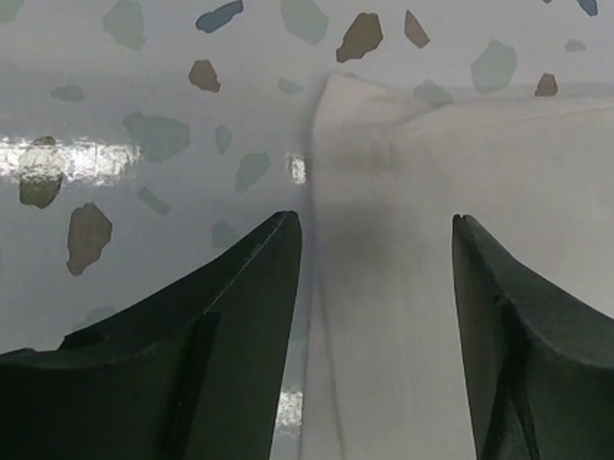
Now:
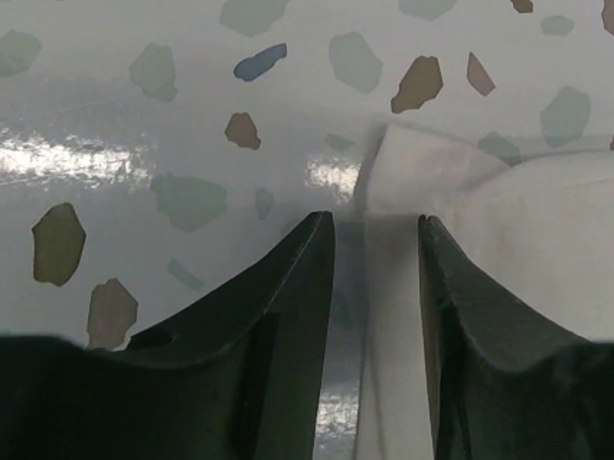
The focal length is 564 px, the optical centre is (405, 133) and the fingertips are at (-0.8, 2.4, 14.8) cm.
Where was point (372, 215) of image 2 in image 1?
[317, 148]
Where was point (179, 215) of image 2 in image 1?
[148, 149]
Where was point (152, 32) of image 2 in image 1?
out of view
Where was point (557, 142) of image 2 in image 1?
[486, 90]
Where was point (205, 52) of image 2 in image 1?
[170, 7]
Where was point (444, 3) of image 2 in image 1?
out of view
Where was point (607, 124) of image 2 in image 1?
[532, 75]
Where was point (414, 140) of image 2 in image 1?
[354, 86]
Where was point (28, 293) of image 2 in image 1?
[15, 214]
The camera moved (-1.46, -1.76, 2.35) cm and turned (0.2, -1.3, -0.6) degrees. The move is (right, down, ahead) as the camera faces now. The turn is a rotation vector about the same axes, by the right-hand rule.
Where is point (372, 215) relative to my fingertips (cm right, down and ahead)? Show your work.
In image 1: (317, 148)
Lens distortion: small
Without the rotation = (317, 148) rotated by (-0.2, 1.3, 0.6) degrees = (330, 149)
Shift in y = 149 - 215 = -66 px
Pixels from centre = 149 - 133 = 16 px
Depth = (focal length * move down - pixels from centre * move ahead) / shift = (564 * (-1.76) - 16 * 2.35) / (-66) = (-992.64 - 37.6) / (-66) = -1030.24 / (-66) = 15.6 cm
Right of the camera = (x - centre x) * depth / focal length = (372 - 405) * 15.6 / 564 = -0.9 cm
Down from the camera = (y - centre y) * depth / focal length = (215 - 133) * 15.6 / 564 = 2.3 cm
From the fingertips = (right, down, depth) - fingertips = (-0.9, 2.3, 15.6) - (-0.8, 2.4, 14.8) = (-0.1, -0.1, 0.8) cm
Between the fingers? maybe
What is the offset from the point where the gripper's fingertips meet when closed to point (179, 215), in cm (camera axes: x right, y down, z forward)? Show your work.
In image 1: (148, 149)
Lens distortion: small
Without the rotation = (148, 149) rotated by (-0.2, 1.3, 0.6) degrees = (163, 148)
Shift in y = 148 - 215 = -67 px
Pixels from centre = 148 - 133 = 15 px
Depth = (focal length * move down - pixels from centre * move ahead) / shift = (564 * (-1.76) - 15 * 2.35) / (-67) = (-992.64 - 35.25) / (-67) = -1027.89 / (-67) = 15.3 cm
Right of the camera = (x - centre x) * depth / focal length = (179 - 405) * 15.3 / 564 = -6.1 cm
Down from the camera = (y - centre y) * depth / focal length = (215 - 133) * 15.3 / 564 = 2.2 cm
From the fingertips = (right, down, depth) - fingertips = (-6.1, 2.2, 15.3) - (-0.8, 2.4, 14.8) = (-5.3, -0.2, 0.5) cm
Between the fingers? no
